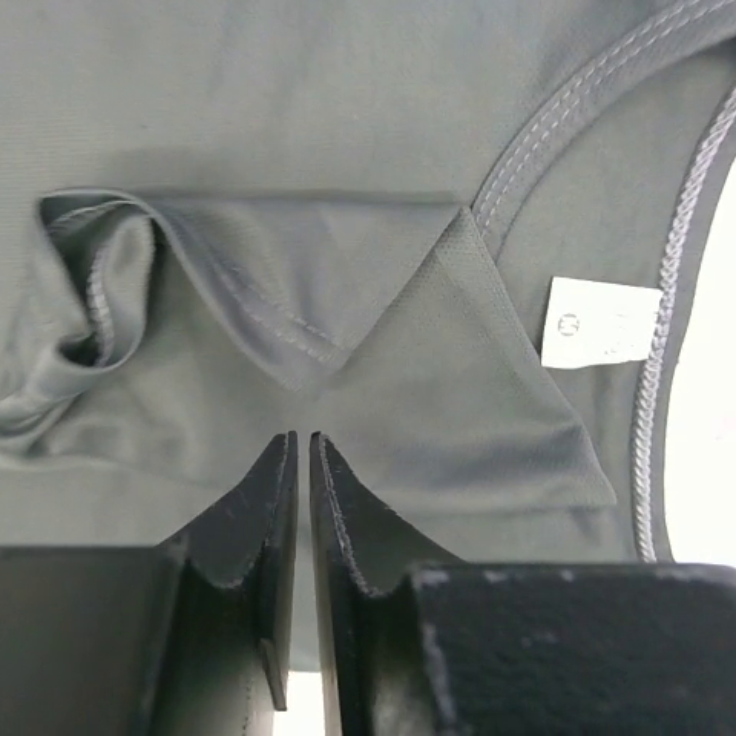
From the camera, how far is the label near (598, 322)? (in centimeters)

Depth: 17.4 centimeters.

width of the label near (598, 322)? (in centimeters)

The label near (598, 322): about 3.1 centimeters.

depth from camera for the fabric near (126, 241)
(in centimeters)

Somewhere near 17.0 centimeters.

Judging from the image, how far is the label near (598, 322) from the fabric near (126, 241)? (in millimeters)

Just about 137 millimeters.

